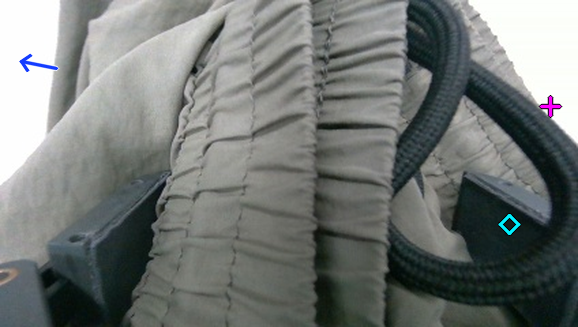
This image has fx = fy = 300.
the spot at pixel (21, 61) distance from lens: 15.7 cm
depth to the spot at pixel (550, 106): 15.2 cm
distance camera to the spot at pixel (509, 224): 7.0 cm
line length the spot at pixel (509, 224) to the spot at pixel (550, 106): 12.4 cm
